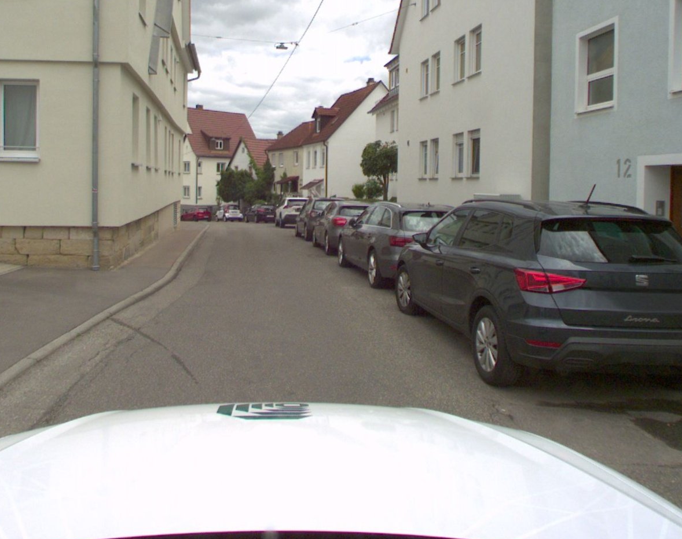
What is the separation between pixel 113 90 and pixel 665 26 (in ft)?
29.3

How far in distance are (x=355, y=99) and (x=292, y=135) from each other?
1036 cm

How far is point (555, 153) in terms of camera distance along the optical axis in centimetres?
1180

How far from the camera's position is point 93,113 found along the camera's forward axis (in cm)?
944

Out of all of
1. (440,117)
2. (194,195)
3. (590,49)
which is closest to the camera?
(590,49)

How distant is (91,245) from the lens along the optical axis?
9.94 metres

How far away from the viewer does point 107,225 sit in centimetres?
978

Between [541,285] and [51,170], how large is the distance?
8.54m

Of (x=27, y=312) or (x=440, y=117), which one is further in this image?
(x=440, y=117)

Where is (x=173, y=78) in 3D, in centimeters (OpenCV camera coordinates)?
(-579, -647, 1812)

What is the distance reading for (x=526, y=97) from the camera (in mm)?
12834

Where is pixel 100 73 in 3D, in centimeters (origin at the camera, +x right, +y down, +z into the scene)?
(-441, -350, 939)

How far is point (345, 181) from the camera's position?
1598 inches

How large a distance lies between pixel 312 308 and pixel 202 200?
57.8 metres

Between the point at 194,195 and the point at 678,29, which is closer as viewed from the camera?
the point at 678,29

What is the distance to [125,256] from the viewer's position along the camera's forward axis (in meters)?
11.4

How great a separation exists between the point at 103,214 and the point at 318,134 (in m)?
34.6

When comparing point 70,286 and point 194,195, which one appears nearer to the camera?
point 70,286

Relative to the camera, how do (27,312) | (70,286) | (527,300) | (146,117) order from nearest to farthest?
(527,300), (27,312), (70,286), (146,117)

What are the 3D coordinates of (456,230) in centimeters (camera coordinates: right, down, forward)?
(116, -43, 613)

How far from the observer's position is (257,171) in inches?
2135

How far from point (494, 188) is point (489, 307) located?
33.3ft

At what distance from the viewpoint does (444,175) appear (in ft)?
58.5
